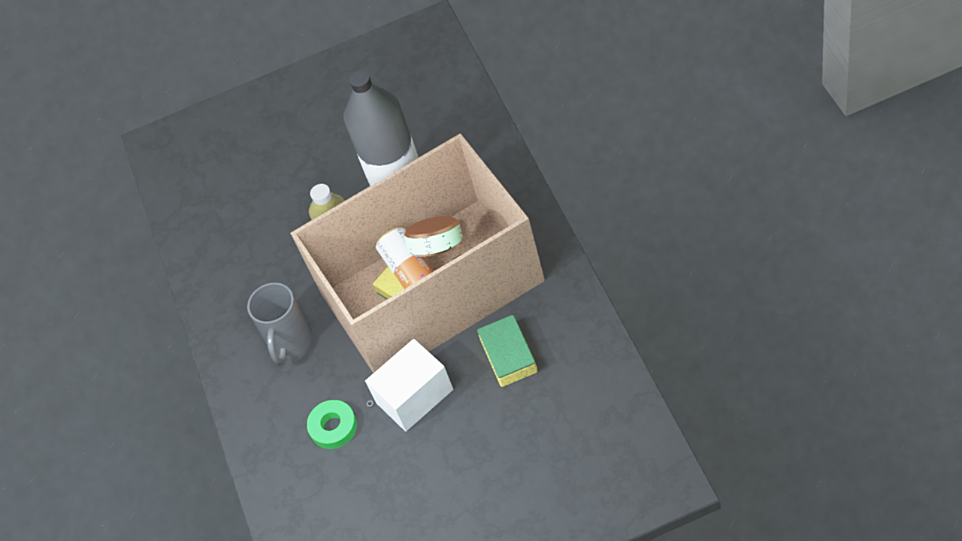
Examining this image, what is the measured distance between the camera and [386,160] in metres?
2.259

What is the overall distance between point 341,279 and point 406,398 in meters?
0.295

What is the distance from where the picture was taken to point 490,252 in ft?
7.075

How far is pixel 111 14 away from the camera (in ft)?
12.351

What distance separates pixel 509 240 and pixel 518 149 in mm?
319

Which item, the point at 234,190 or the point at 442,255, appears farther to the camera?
the point at 234,190

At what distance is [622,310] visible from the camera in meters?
3.024

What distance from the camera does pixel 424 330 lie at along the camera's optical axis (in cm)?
220.8

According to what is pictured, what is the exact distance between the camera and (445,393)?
2201 mm

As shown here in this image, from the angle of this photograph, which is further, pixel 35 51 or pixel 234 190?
pixel 35 51

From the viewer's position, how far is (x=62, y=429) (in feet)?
10.191

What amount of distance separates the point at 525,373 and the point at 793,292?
97.3cm

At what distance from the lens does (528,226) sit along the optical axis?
2.163 metres

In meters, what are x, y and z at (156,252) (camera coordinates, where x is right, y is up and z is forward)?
(-0.730, 0.041, 3.320)

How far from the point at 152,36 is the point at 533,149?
1074 millimetres

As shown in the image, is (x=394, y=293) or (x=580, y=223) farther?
(x=580, y=223)

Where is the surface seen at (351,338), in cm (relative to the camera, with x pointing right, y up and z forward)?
(-20.0, -10.5, 227.7)
